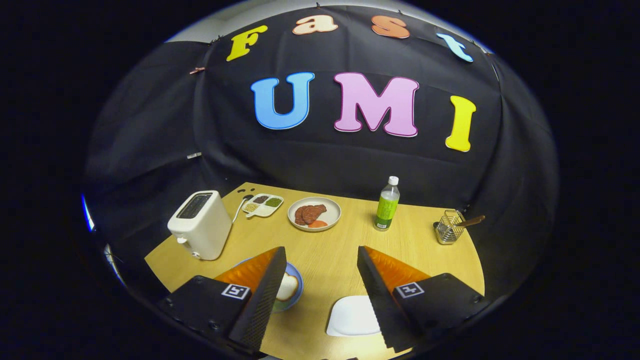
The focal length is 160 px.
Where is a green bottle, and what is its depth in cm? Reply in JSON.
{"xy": [387, 204], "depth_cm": 47.6}
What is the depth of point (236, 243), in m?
0.465
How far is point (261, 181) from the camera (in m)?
0.920
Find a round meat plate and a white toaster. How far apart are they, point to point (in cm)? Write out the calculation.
Round meat plate: pixel (314, 213), depth ≈ 60.1 cm
White toaster: pixel (200, 224), depth ≈ 32.9 cm
Difference in the image plane ≈ 28.8 cm
Depth difference = 60.1 − 32.9 = 27.2 cm
Distance = √(difference in the image plane² + depth difference²) = √(28.8² + 27.2²) = 39.6 cm
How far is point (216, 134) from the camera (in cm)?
81.6
